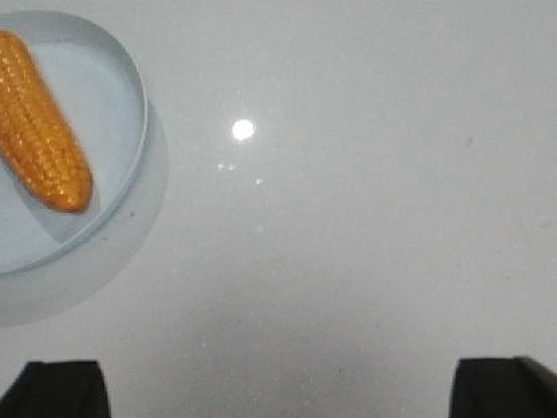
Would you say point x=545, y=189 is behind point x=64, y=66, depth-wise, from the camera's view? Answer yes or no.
No.

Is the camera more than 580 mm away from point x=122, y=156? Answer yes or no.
No.

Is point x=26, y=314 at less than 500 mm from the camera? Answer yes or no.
Yes.

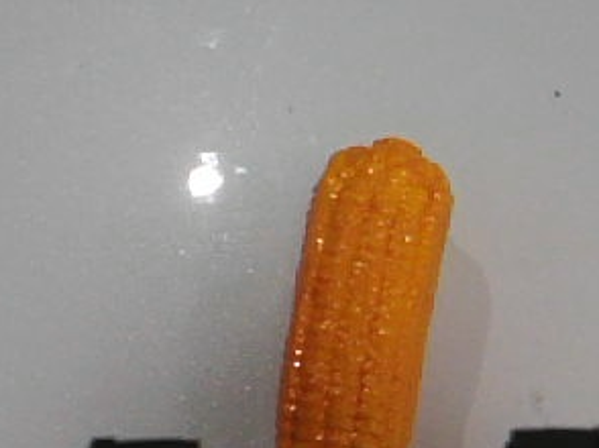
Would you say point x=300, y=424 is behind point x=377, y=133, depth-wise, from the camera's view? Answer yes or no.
No.

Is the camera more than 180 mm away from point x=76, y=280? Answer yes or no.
Yes.

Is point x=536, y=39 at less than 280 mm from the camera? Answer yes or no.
No.

